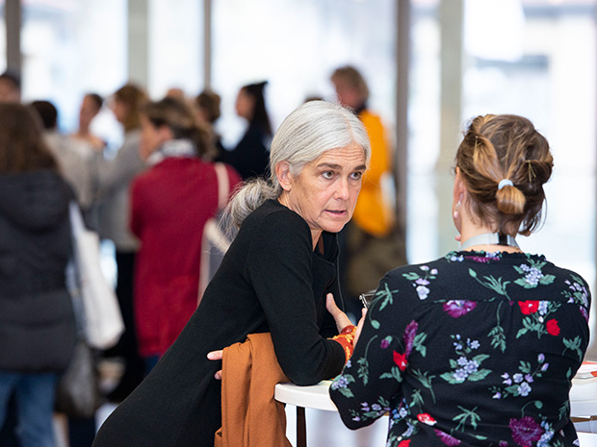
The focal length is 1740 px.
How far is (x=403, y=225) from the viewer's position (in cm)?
1230

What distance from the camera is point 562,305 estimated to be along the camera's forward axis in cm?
301

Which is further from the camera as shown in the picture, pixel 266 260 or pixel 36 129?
pixel 36 129

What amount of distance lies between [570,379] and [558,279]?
0.62 ft

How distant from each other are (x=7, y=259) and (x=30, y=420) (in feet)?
2.15

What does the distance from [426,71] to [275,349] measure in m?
9.09

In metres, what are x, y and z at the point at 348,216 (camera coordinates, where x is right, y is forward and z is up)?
(0.11, 3.80, 0.01)

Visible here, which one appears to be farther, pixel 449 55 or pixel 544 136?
pixel 449 55

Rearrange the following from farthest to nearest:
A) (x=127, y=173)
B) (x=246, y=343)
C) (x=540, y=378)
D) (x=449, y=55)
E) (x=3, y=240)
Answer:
1. (x=449, y=55)
2. (x=127, y=173)
3. (x=3, y=240)
4. (x=246, y=343)
5. (x=540, y=378)

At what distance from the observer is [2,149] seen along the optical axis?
20.7 feet

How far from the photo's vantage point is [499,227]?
3095mm

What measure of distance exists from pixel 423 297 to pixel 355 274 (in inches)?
282

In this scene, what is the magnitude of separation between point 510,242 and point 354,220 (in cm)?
689

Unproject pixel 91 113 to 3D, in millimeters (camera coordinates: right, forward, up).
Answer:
(-1323, 11107, 703)

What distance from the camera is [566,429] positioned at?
10.3 ft

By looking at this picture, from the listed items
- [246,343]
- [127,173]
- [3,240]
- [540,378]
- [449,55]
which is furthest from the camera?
[449,55]

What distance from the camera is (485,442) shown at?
2934 mm

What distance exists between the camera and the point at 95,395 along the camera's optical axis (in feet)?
22.2

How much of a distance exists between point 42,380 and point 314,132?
3.06 metres

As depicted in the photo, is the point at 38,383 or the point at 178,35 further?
the point at 178,35

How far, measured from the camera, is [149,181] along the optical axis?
766 centimetres

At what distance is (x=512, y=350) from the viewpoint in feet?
9.65

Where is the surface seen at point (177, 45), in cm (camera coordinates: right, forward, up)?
(-89, 1272, 131)
